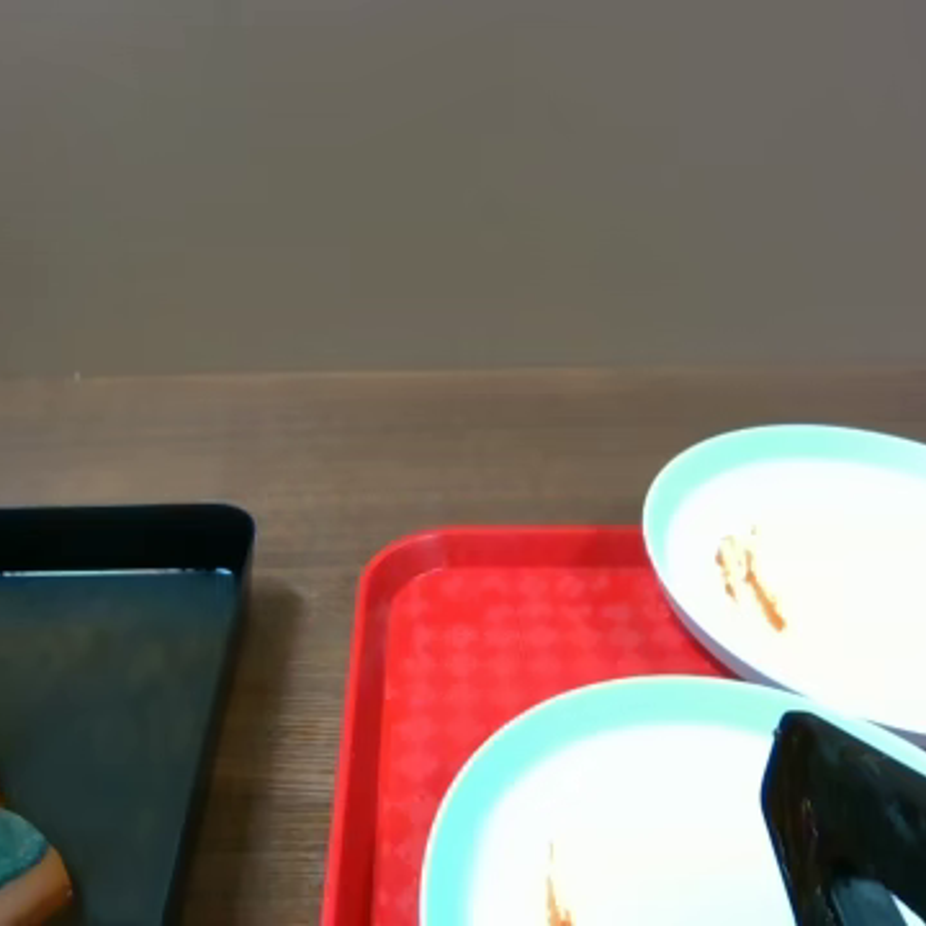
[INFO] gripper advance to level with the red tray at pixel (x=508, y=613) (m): 0.23
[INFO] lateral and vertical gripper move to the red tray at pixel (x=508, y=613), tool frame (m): right 0.07, down 0.15
